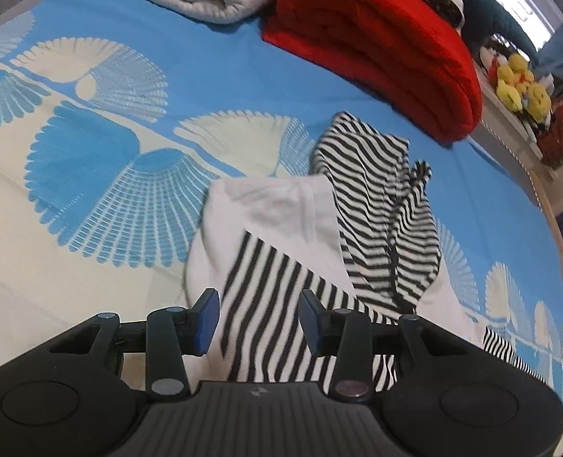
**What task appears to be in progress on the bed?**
Handling or folding a striped garment.

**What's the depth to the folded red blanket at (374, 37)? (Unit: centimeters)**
About 52.2 centimeters from the camera.

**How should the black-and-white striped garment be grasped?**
Pinch a fabric edge gently.

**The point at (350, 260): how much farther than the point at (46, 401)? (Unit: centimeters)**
Around 33.2 centimeters deeper.

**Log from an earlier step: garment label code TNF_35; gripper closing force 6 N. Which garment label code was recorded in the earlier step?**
TNF_35

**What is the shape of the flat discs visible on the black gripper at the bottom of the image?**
The discs are round.

